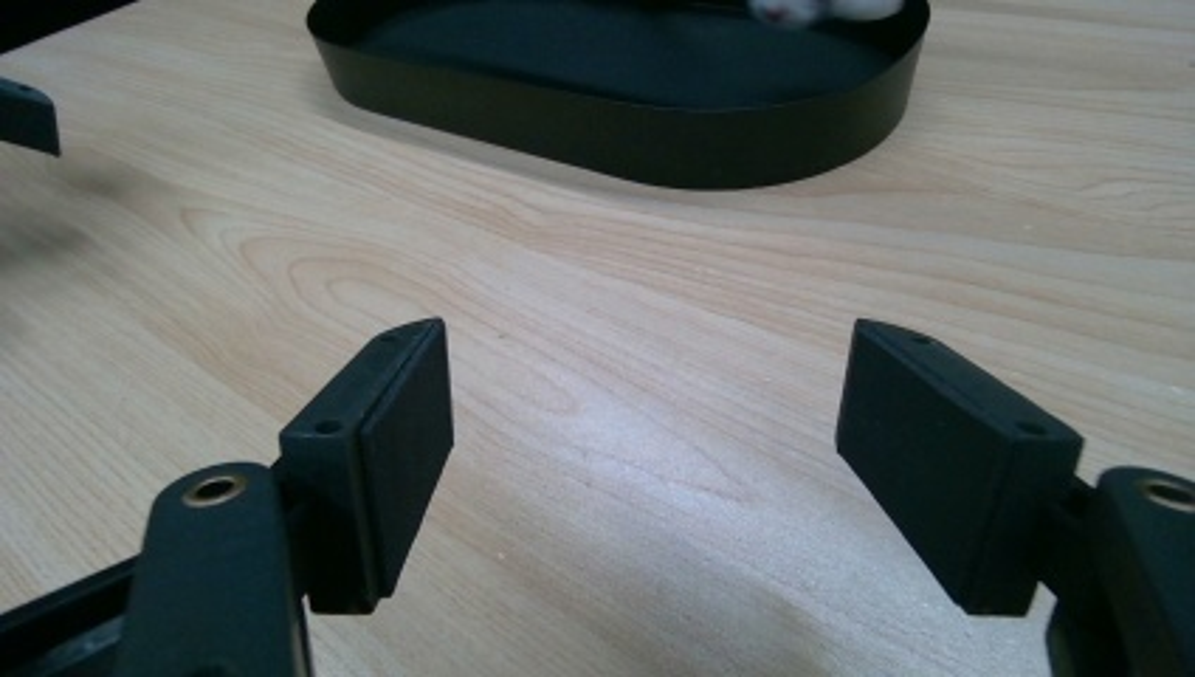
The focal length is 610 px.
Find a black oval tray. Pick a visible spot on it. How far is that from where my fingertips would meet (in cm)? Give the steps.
Where the fingertips would meet: pixel (644, 385), depth ≈ 11.2 cm
Black oval tray: pixel (550, 100), depth ≈ 22.0 cm
Forward = object depth - fingertip depth = 22.0 - 11.2 = 10.8 cm
Right of the fingertips ≈ -2.5 cm
Down from the fingertips ≈ -9.5 cm
Total distance = √(forward² + right² + down²) = √(10.8² + (-2.5)² + (-9.5)²) = 14.6 cm
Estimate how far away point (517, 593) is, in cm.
12.9
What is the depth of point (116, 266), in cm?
22.8
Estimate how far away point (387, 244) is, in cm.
21.7
